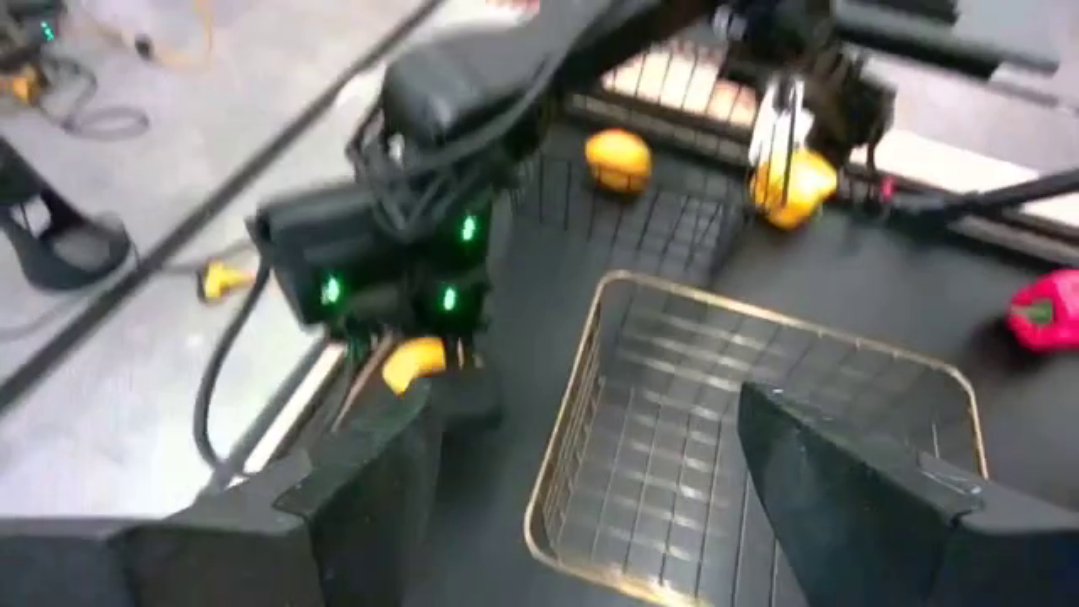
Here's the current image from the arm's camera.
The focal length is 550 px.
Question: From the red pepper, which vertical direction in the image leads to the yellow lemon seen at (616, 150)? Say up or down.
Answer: up

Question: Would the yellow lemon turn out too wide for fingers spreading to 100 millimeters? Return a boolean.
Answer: false

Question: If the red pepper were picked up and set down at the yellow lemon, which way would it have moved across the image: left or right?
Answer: left

